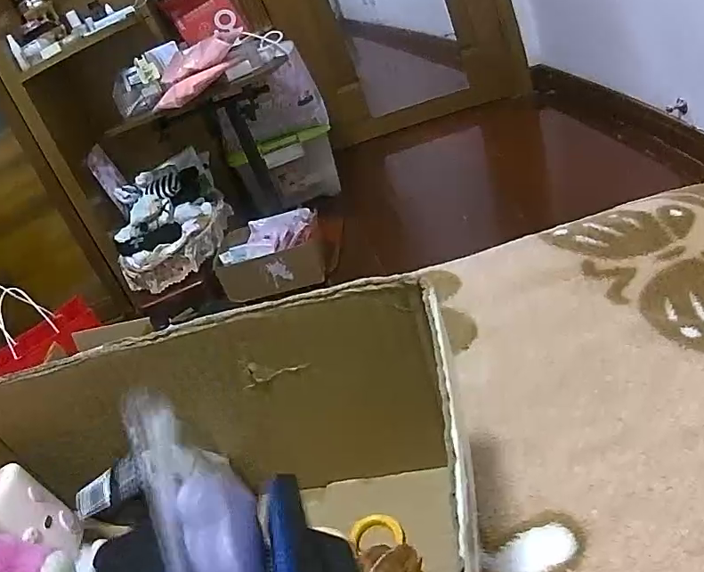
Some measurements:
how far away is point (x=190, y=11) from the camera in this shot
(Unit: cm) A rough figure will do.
140 cm

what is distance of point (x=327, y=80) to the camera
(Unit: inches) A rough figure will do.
70 in

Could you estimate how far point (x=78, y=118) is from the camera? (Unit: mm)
1236 mm

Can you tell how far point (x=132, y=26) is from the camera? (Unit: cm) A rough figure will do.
115 cm

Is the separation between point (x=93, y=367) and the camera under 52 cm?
yep

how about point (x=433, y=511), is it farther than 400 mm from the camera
nope

